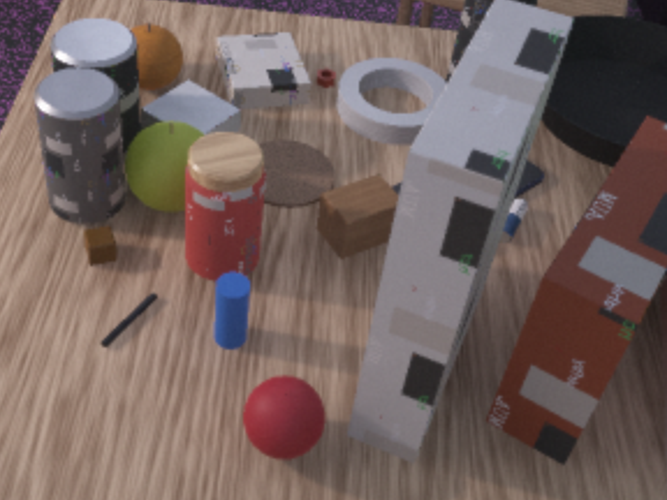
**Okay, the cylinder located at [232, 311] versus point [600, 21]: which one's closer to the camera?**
The cylinder located at [232, 311].

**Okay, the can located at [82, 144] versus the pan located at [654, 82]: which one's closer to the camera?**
The can.

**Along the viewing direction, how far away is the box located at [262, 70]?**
Around 92.6 centimetres.

